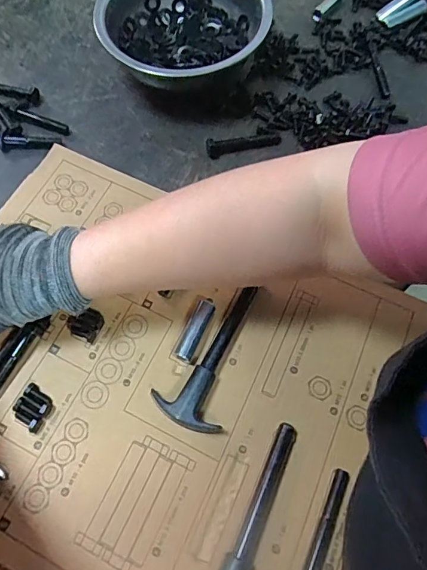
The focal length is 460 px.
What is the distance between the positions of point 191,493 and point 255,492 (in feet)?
0.145

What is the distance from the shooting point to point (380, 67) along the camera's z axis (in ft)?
1.653

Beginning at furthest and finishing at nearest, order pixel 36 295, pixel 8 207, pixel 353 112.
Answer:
pixel 353 112
pixel 8 207
pixel 36 295

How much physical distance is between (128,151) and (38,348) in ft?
0.691

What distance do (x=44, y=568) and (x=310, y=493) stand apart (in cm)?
18.1

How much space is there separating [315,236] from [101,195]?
0.224 meters

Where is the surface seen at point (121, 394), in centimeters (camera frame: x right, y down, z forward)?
(-7.0, 8.2, 35.2)

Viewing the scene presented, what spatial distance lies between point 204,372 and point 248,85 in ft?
1.033

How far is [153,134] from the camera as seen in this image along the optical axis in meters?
0.459

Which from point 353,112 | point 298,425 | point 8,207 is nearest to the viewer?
point 298,425

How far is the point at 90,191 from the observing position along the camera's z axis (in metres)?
0.419

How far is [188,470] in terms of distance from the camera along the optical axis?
33.5 cm

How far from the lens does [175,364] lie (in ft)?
1.189

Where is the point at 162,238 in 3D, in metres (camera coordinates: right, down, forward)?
(-0.033, -0.030, 0.293)

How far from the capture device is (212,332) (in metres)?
0.365

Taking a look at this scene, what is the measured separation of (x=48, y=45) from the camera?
50.6cm

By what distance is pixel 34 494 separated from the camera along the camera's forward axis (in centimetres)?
32.2

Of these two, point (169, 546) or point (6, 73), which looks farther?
point (6, 73)

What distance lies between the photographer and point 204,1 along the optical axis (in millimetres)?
505

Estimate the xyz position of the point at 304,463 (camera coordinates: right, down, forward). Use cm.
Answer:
(6.5, 12.7, 34.2)

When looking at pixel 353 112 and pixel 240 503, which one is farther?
pixel 353 112

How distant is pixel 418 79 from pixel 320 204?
351mm

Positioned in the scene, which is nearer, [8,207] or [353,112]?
[8,207]
